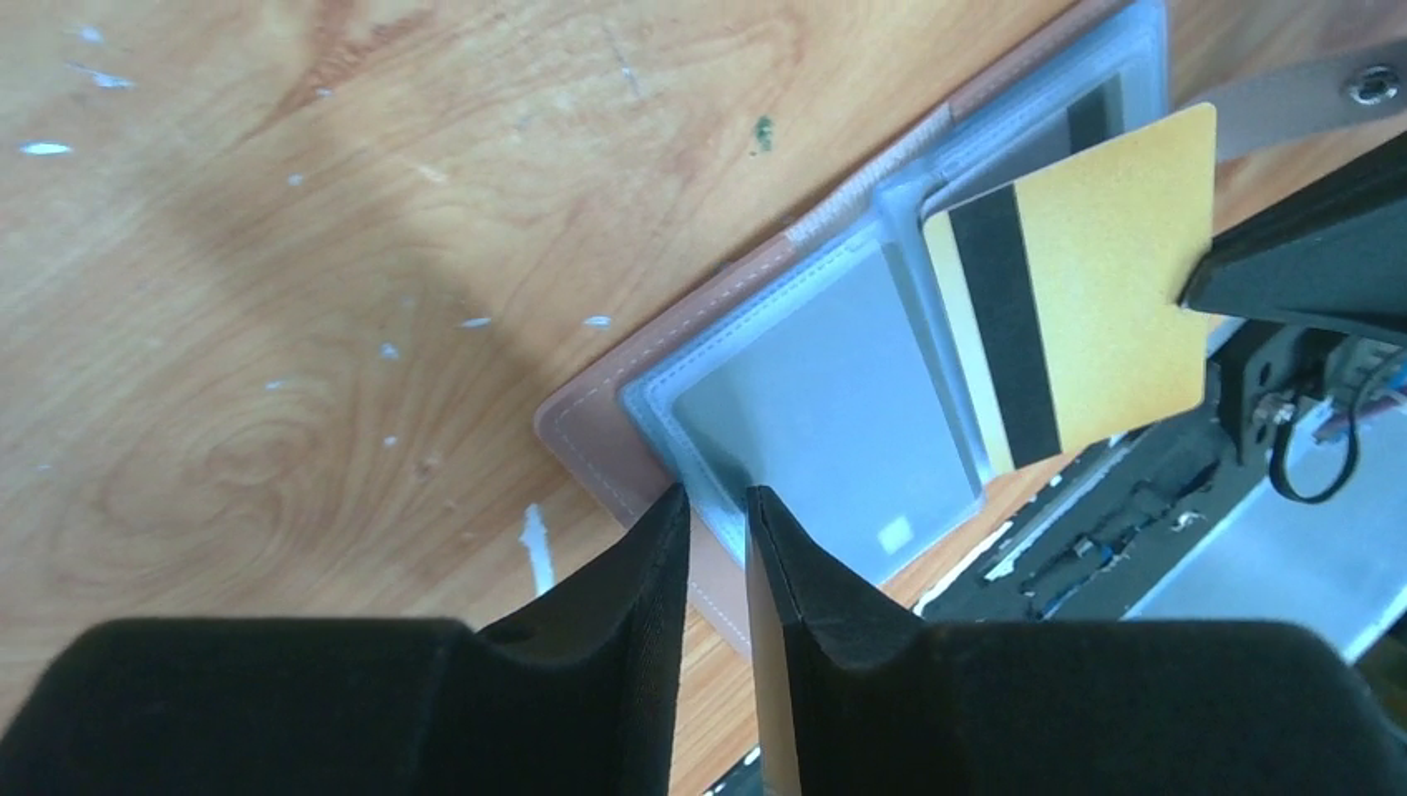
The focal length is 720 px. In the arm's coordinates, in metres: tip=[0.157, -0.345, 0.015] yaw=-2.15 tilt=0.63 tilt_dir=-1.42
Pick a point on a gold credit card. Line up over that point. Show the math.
Gold credit card: at (1067, 252)
Where the gripper would land: (706, 487)
Offset right in the picture ≈ 0.073 m
Offset up in the picture ≈ 0.047 m
Picture right, in the arm's axes = (cos(yaw), sin(yaw)) = (cos(-2.15), sin(-2.15)) = (-0.547, -0.837)
Picture up, in the arm's axes = (-sin(yaw), cos(yaw)) = (0.837, -0.547)
Move = offset right × picture right + offset up × picture up = 0.073 × (-0.547, -0.837) + 0.047 × (0.837, -0.547) = (-0.001, -0.087) m
Goal = tip + move = (0.157, -0.345) + (-0.001, -0.087) = (0.156, -0.432) m
Distance to move = √((-0.001)² + (-0.087)²) = 0.087 m
Lined up before moving (within 0.02 m)? 0.087 ≥ 0.02, so no
